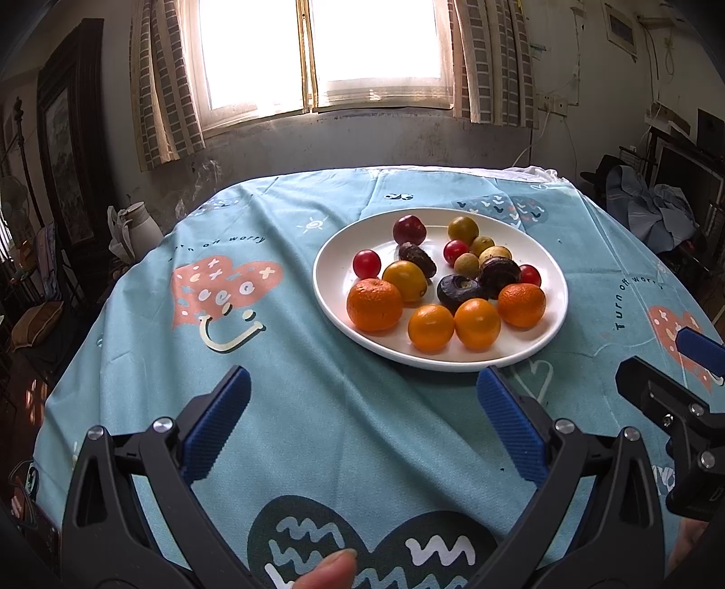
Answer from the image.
Q: For this image, determine the depth of the cloth @ column 317, row 431. Answer in inches.
A: 6.8 inches
Q: What distance separates the cloth @ column 317, row 431 from the dark red plum @ column 409, row 230 in inches?
A: 9.2 inches
Q: How far does the camera sit from the surface at column 349, row 423 in inches?
A: 6.9 inches
Q: What's the depth to the surface at column 128, row 257 in inches?
A: 27.9 inches
Q: Which is further into the scene, the dark red plum @ column 409, row 230 or the surface at column 493, row 205?
A: The surface at column 493, row 205
Q: Which of these two is further from the camera: the surface at column 383, row 216, the surface at column 290, row 75?
A: The surface at column 290, row 75
Q: Give me the depth of the surface at column 345, row 146. Answer in inches.
A: 39.1 inches
Q: i need the depth for the surface at column 438, row 348
Answer in inches.
A: 8.0 inches
